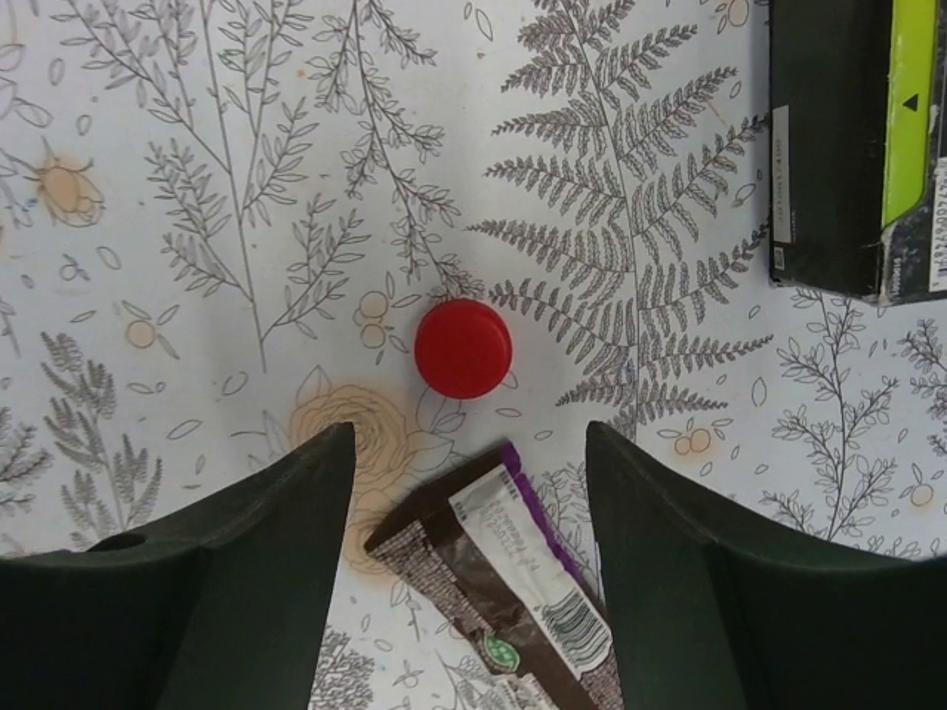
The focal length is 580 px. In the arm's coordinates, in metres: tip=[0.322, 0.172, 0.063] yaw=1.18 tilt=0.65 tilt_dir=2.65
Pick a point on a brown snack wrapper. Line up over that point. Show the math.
Brown snack wrapper: at (511, 585)
Where the gripper would land: (460, 392)
Gap right in the image ≈ 0.017 m
Gap up in the image ≈ -0.067 m
Image right, in the arm's axes = (cos(yaw), sin(yaw)) = (cos(1.18), sin(1.18)) = (0.381, 0.925)
Image up, in the arm's axes = (-sin(yaw), cos(yaw)) = (-0.925, 0.381)
Move = gap right · image right + gap up · image up = 0.017 · (0.381, 0.925) + (-0.067) · (-0.925, 0.381) = (0.068, -0.010) m
New position = tip + move = (0.322, 0.172) + (0.068, -0.010) = (0.390, 0.162) m
Distance to move = √(0.068² + (-0.010)²) = 0.069 m
Lined up before moving (within 0.02 m)? 0.069 ≥ 0.02, so no
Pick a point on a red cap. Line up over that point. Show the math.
Red cap: at (462, 349)
Where the gripper would land: (460, 392)
Gap right in the image ≈ 0.001 m
Gap up in the image ≈ 0.014 m
Image right, in the arm's axes = (cos(yaw), sin(yaw)) = (cos(1.18), sin(1.18)) = (0.381, 0.925)
Image up, in the arm's axes = (-sin(yaw), cos(yaw)) = (-0.925, 0.381)
Move = gap right · image right + gap up · image up = 0.001 · (0.381, 0.925) + 0.014 · (-0.925, 0.381) = (-0.013, 0.006) m
New position = tip + move = (0.322, 0.172) + (-0.013, 0.006) = (0.309, 0.178) m
Distance to move = √((-0.013)² + 0.006²) = 0.014 m
Lined up before moving (within 0.02 m)? 0.014 < 0.02, so yes
